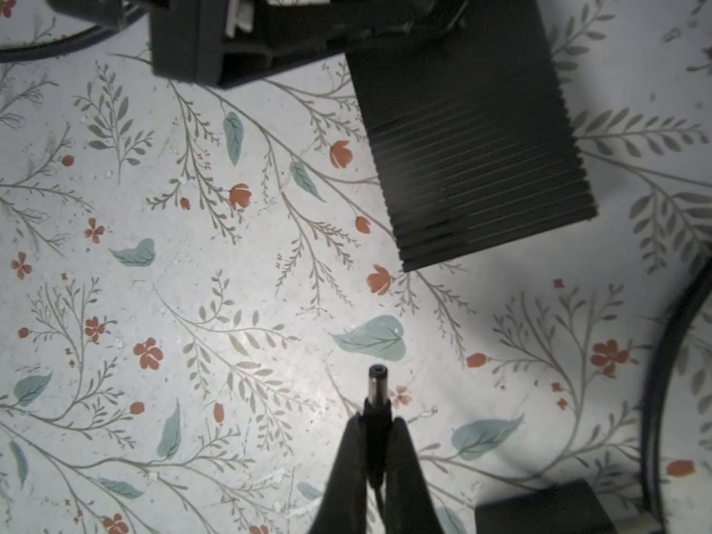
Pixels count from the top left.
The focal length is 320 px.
How far from the camera would you say the surface at (x=417, y=359) is?
A. 6 inches
B. 8 inches
A. 6 inches

depth of the switch box at (x=473, y=160)
A. 4 inches
B. 6 inches
C. 2 inches
D. 3 inches
A. 4 inches

From this vantage point, how far off is the surface at (x=188, y=313)?
A. 2 inches
B. 7 inches
C. 4 inches
B. 7 inches

How far off is the surface at (x=664, y=514) from whoever took this picture?
A. 5 inches
B. 2 inches
A. 5 inches

